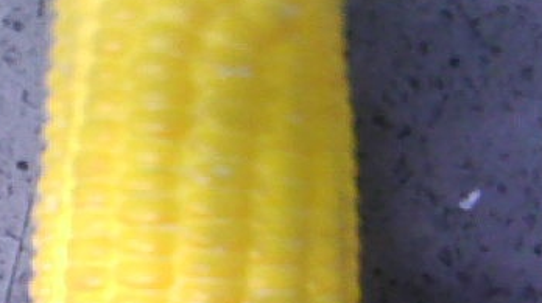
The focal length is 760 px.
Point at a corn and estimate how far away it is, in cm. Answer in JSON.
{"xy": [193, 289], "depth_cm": 9.0}
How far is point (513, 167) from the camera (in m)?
0.140
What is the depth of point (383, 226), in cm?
13.9
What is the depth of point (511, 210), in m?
0.139
